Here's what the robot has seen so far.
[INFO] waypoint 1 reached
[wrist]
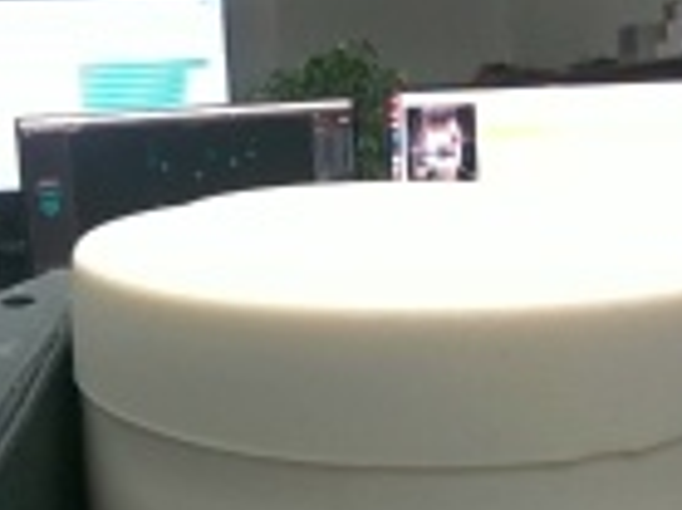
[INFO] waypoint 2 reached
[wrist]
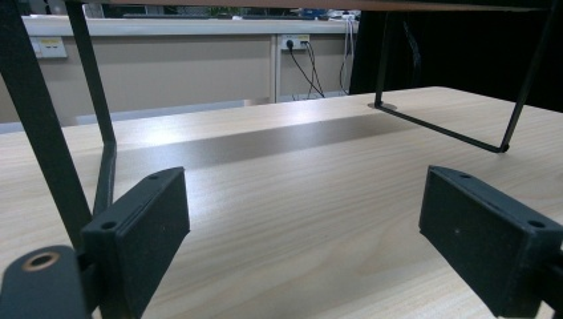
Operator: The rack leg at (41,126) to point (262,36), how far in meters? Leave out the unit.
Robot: 1.41
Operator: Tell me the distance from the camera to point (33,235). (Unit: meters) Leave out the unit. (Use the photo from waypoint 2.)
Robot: 0.16
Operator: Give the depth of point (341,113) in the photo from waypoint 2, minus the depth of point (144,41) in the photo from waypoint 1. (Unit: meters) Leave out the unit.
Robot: -3.82
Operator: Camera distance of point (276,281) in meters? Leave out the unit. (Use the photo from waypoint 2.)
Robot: 0.13
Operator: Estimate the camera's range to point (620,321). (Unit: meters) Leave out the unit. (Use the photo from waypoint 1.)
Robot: 0.07
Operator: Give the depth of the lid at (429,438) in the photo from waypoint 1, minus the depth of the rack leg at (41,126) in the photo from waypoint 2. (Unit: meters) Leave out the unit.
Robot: -0.04
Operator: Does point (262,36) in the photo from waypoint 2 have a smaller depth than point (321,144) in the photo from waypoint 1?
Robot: yes
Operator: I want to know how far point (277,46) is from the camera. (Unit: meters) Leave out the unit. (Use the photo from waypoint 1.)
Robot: 5.87
